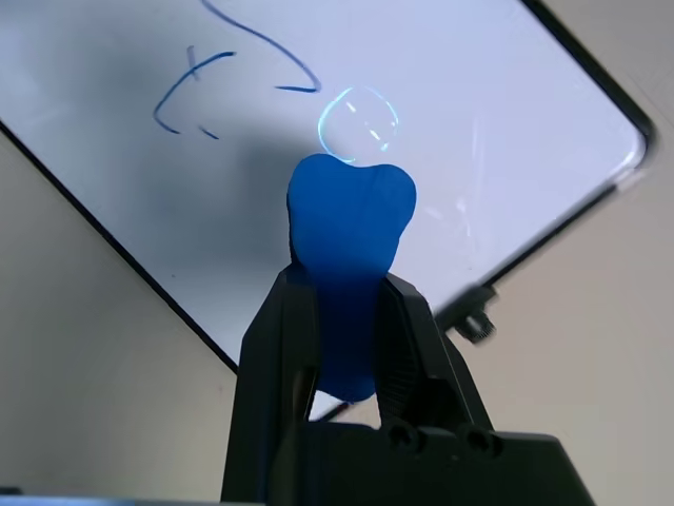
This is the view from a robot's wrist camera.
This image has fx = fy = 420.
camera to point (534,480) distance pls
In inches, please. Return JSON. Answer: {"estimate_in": 2.5}
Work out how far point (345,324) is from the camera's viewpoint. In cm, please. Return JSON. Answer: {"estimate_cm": 12.3}
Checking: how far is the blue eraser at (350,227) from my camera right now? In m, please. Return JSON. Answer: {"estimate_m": 0.117}
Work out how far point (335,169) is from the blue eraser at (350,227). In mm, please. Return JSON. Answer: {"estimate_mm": 17}
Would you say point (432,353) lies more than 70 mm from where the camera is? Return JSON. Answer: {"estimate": true}
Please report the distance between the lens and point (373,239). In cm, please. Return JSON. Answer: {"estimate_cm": 11.8}
